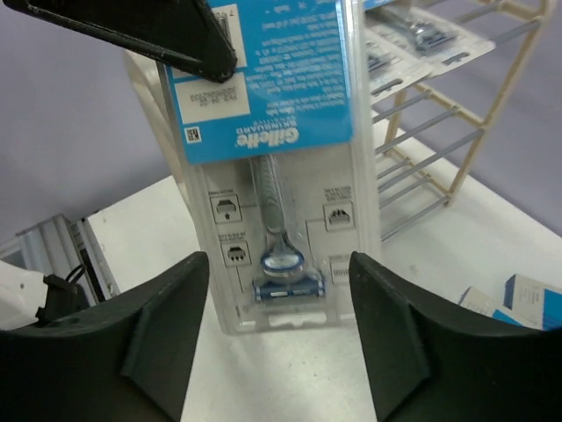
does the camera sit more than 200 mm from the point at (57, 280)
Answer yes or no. Yes.
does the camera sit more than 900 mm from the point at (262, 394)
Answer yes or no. No.
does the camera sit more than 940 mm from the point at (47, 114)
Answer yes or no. No.
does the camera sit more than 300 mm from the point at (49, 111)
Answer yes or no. Yes.
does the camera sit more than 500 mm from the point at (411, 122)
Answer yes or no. Yes.
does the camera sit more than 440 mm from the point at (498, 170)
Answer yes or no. Yes.
